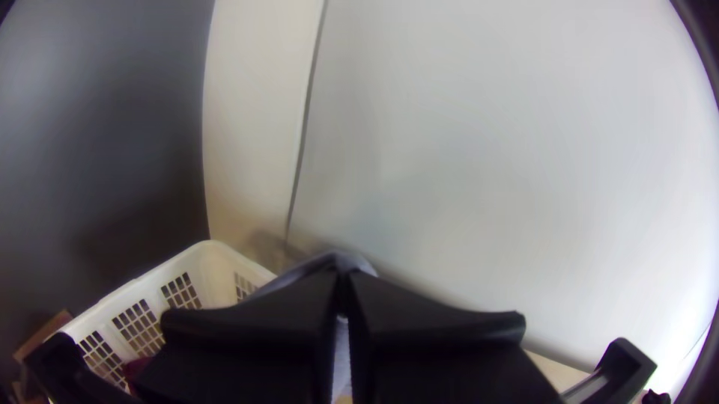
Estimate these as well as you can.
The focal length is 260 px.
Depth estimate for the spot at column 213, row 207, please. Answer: 110.1 centimeters
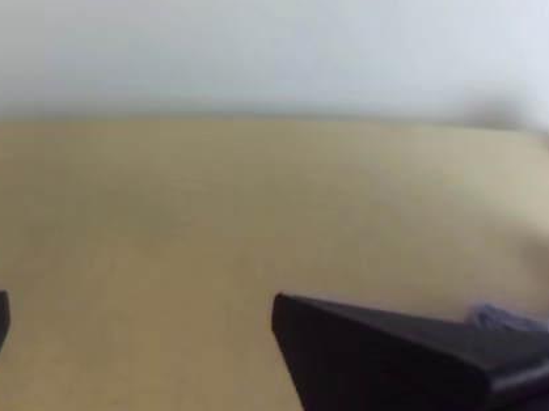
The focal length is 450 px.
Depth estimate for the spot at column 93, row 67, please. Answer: 58.0 centimeters
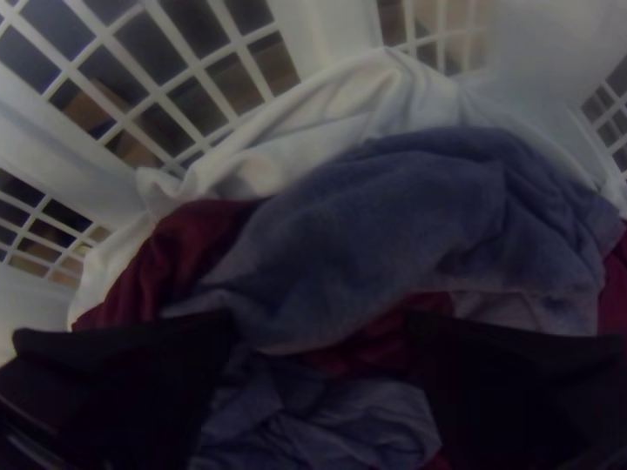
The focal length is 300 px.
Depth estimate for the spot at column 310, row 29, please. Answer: 11.3 centimeters
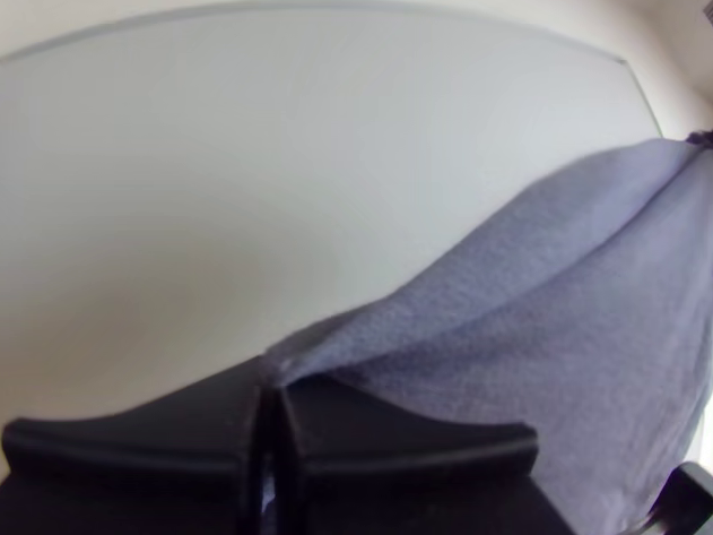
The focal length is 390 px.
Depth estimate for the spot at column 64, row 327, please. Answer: 49.3 centimeters
